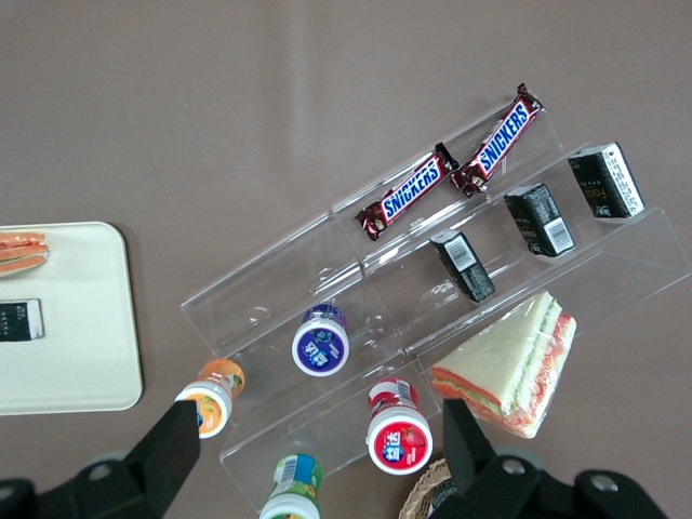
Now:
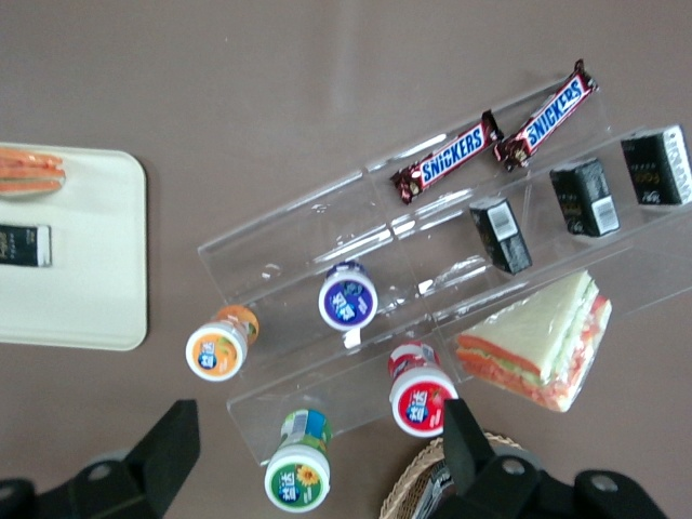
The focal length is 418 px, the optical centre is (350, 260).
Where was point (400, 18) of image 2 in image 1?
[347, 65]
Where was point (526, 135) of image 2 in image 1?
[479, 162]
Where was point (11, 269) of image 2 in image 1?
[6, 345]
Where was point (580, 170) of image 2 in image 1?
[527, 195]
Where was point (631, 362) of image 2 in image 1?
[617, 365]
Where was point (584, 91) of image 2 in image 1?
[529, 113]
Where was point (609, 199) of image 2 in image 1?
[560, 220]
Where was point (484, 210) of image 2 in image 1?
[442, 244]
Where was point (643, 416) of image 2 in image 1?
[636, 416]
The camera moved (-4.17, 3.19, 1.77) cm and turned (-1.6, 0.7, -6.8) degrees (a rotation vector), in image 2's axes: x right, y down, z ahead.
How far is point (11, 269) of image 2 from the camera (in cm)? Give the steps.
Same point in image 1: (6, 345)
Lens distortion: small
Without the rotation = (6, 345) rotated by (1.6, -0.7, 6.8) degrees = (-8, 292)
Parallax in y = 292 - 269 = 23 px
Pixels from centre = 292 - 260 = 32 px
Depth = (focal length * move down - pixels from centre * move ahead) / parallax = (418 * 3.19 - 32 * 1.77) / 23 = (1333.42 - 56.64) / 23 = 1276.78 / 23 = 55.5 cm
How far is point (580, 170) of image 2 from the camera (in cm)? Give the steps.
Same point in image 1: (527, 195)
Lens distortion: small
Without the rotation = (527, 195) rotated by (1.6, -0.7, 6.8) degrees = (529, 205)
Parallax in x = 529 - 580 = -51 px
Pixels from centre = 529 - 350 = 179 px
Depth = (focal length * move right - pixels from centre * move ahead) / parallax = (418 * (-4.17) - 179 * 1.77) / (-51) = (-1743.06 - 316.83) / (-51) = -2059.89 / (-51) = 40.4 cm
